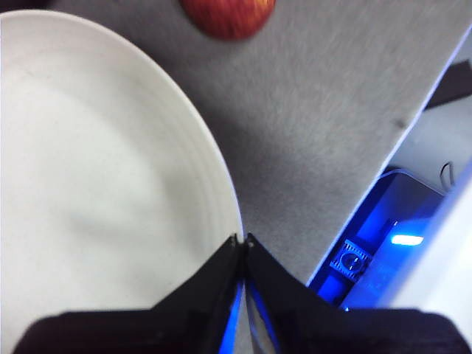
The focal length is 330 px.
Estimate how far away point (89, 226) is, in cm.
17.0
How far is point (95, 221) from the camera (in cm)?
16.9
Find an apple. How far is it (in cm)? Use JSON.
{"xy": [223, 18], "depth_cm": 23.1}
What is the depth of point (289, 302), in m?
0.081
